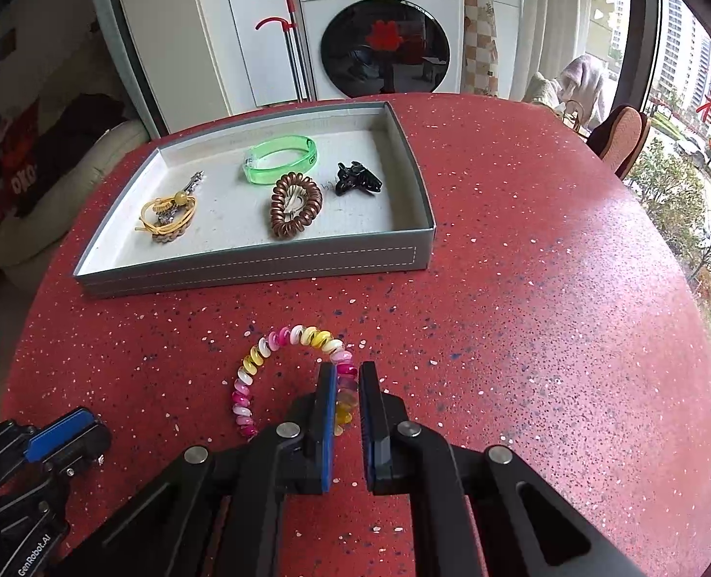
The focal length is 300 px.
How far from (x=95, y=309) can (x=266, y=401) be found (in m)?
0.198

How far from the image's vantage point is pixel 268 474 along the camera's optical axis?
0.056m

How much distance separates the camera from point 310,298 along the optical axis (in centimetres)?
18.5

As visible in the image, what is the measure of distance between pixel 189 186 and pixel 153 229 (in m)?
0.068

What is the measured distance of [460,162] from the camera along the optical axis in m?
0.263

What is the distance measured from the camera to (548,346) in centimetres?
15.3

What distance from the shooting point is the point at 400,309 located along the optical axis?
0.176 m

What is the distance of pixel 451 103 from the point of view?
356 mm

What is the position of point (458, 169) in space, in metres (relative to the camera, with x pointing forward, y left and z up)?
(0.255, -0.097, 0.112)

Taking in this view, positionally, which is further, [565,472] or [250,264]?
[250,264]

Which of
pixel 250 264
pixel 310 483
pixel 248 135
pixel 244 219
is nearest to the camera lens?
pixel 310 483

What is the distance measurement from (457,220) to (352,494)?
7.69 inches

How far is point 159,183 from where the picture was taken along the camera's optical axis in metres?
0.295

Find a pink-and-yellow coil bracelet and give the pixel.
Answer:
(265, 354)

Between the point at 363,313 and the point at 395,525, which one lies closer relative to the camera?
the point at 395,525

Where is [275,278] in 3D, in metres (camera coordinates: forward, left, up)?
(0.190, 0.052, 0.006)

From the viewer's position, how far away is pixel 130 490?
0.113 meters
